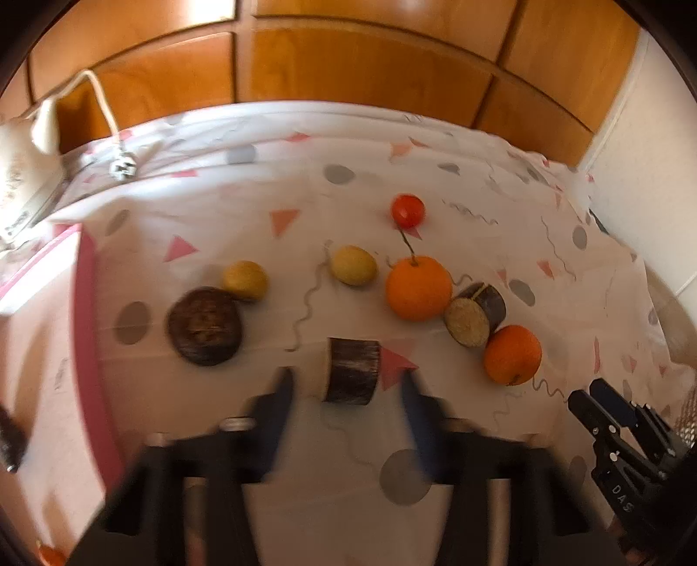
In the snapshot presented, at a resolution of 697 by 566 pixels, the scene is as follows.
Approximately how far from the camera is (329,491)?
107mm

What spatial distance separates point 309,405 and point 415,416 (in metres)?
0.061

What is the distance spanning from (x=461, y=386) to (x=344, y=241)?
12.9cm

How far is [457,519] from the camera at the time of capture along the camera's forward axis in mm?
41

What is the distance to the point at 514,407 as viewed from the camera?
0.476 ft

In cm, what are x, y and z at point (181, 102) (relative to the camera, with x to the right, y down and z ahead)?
(-23.0, -27.9, 23.9)

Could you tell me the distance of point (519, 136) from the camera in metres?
0.370

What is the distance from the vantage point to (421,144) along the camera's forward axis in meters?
0.312

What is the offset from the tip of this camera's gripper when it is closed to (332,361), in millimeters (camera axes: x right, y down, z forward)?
(-6, -9, -15)

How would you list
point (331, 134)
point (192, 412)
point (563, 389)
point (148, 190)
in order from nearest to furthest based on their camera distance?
point (192, 412), point (563, 389), point (148, 190), point (331, 134)

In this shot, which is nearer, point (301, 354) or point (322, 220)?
point (301, 354)

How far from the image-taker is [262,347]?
0.465ft

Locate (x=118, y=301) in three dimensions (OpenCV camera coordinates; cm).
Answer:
(-15.6, -0.1, 13.4)

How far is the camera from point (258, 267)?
147 millimetres

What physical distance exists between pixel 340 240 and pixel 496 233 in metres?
0.170

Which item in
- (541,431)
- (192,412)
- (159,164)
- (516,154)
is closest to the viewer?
(192,412)

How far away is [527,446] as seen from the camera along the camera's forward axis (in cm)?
6.1

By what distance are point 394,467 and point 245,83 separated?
1.427 ft

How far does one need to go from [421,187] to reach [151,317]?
265 mm

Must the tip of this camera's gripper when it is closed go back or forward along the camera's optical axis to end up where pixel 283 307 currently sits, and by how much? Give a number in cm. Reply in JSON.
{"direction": "forward", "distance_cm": 2.7}

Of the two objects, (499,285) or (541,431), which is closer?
(541,431)

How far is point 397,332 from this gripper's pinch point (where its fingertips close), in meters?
0.047

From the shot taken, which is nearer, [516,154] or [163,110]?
[163,110]

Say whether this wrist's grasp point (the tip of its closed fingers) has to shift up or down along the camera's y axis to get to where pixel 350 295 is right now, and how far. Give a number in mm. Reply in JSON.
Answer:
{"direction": "up", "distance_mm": 39}

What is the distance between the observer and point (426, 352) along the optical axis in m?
0.158

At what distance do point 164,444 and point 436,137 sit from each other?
433mm

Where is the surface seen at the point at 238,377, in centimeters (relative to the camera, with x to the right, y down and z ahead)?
(-5.7, 3.9, 13.0)
